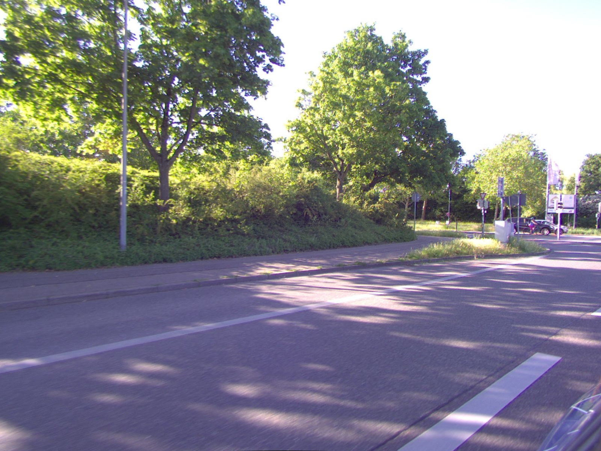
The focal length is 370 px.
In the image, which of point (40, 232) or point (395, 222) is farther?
point (395, 222)

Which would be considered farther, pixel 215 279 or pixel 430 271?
pixel 430 271

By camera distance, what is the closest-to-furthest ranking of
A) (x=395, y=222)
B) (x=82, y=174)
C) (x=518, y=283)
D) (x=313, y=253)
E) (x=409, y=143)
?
(x=518, y=283), (x=82, y=174), (x=313, y=253), (x=395, y=222), (x=409, y=143)

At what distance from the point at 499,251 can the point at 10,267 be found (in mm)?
17681

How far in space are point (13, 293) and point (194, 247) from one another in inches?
220

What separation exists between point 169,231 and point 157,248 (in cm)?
163

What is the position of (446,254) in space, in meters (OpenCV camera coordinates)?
(5.87, 1.12, 15.28)

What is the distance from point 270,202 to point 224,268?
20.0 ft

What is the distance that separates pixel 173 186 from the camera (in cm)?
1590

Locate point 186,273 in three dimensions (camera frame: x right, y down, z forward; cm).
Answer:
(-289, 116, 936)

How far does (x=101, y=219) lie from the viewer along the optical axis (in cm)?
1147

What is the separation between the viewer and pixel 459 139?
25297 mm

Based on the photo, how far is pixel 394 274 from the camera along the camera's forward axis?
1088cm

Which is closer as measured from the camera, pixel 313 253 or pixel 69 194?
pixel 69 194

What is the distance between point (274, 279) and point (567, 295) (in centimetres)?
639

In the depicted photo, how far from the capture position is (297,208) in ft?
57.0

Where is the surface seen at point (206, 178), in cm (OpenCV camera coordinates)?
(-414, -199, 1624)

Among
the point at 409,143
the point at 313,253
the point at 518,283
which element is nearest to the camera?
the point at 518,283

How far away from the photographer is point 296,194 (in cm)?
1781

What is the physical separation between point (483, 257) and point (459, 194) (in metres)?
70.4

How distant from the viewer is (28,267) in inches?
356

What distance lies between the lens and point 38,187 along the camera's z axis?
9766 millimetres

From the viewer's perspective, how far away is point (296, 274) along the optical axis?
34.7 ft
